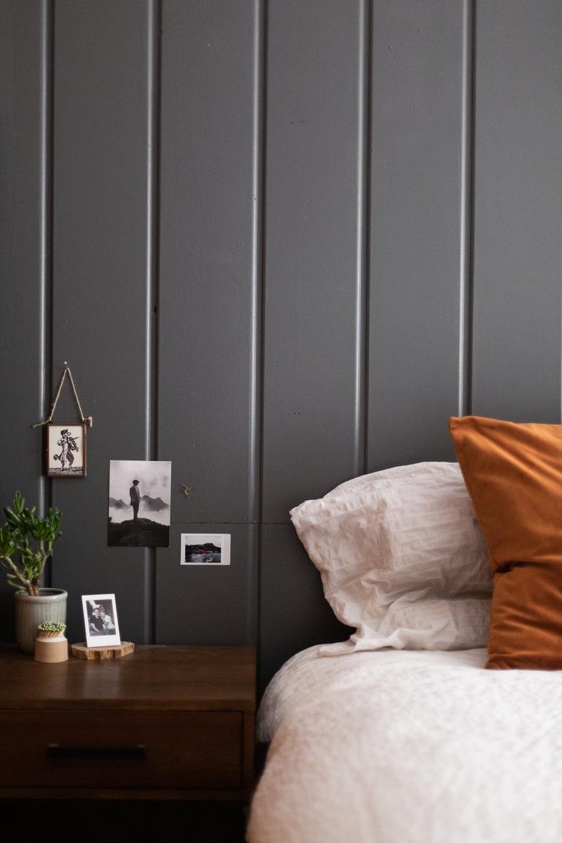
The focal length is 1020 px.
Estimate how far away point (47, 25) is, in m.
1.798
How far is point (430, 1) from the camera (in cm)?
180.4
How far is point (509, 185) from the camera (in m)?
1.810
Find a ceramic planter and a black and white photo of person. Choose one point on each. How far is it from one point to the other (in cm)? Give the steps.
Ceramic planter: at (38, 614), depth ≈ 166.6 cm
Black and white photo of person: at (139, 503), depth ≈ 178.3 cm
Difference across the image ≈ 22.7 cm
Depth difference = 178.3 - 166.6 = 11.7 cm
Distance = √(difference across the image² + depth difference²) = √(22.7² + 11.7²) = 25.5 cm
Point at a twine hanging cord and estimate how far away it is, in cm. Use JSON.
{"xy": [56, 397], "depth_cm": 179.0}
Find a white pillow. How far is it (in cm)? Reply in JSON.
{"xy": [402, 560], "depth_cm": 164.8}
